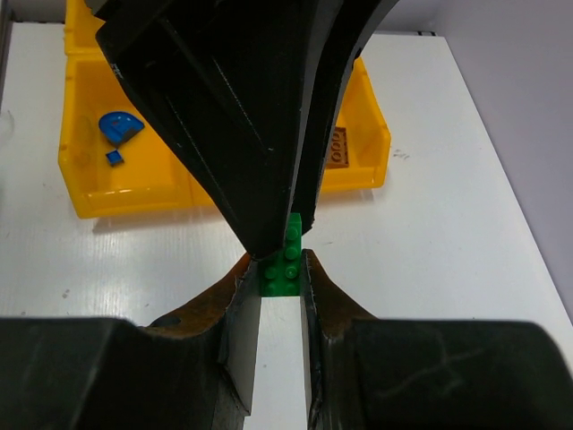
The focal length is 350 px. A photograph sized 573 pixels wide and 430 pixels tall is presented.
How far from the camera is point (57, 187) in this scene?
40.7 cm

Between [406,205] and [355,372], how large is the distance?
48.4cm

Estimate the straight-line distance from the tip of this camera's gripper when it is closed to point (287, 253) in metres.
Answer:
0.021

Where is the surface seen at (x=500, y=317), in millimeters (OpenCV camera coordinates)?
(268, 136, 452)

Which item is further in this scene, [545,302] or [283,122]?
[545,302]

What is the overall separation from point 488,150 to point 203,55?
571 millimetres

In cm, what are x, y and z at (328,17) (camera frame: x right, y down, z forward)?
(1.0, -5.6, 10.0)

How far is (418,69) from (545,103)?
206 millimetres

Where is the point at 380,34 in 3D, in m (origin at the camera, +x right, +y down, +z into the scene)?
(0.159, -0.326, 0.636)

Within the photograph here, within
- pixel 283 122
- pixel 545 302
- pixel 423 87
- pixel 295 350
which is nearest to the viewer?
pixel 295 350

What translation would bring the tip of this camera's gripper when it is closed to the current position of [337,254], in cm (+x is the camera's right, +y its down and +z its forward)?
(6.1, 3.4, 29.2)

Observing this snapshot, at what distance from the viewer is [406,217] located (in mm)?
483

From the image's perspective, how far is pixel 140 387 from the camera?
3.0cm

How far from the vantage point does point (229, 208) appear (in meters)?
0.121

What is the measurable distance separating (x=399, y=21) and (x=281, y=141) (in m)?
0.679

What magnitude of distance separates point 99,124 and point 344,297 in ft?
1.435

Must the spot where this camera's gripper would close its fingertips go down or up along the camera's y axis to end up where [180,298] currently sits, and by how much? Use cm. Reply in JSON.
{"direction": "down", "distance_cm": 7.6}

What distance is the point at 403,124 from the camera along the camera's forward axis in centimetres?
54.7

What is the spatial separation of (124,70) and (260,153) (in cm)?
4.8

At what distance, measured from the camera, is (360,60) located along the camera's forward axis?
47.3cm

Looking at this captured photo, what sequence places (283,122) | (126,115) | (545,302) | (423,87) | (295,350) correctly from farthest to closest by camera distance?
(423,87)
(545,302)
(126,115)
(283,122)
(295,350)

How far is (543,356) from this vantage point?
33 millimetres

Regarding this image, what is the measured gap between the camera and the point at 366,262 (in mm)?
444

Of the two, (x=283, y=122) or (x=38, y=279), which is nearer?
(x=283, y=122)

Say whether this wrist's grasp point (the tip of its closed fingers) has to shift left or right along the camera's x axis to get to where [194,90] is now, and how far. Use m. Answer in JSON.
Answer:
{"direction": "left", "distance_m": 0.027}

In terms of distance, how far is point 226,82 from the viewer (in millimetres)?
110
